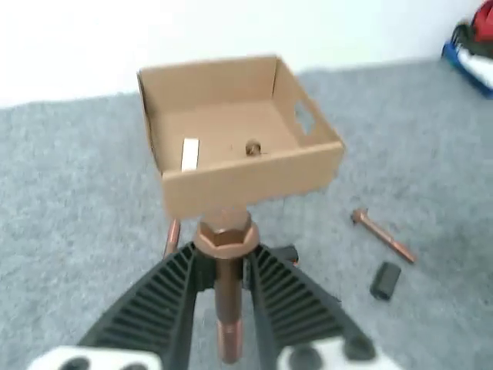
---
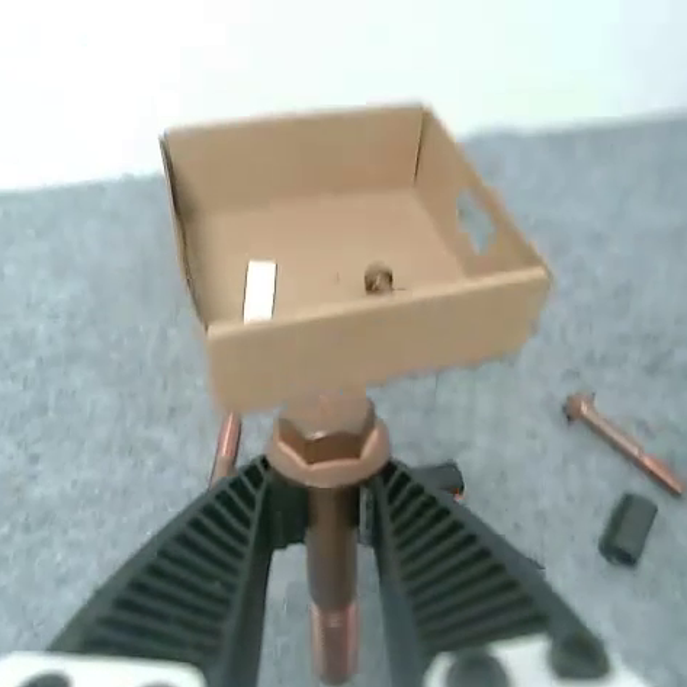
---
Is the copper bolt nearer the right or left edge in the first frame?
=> Right.
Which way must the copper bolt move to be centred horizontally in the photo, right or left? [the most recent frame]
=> Left.
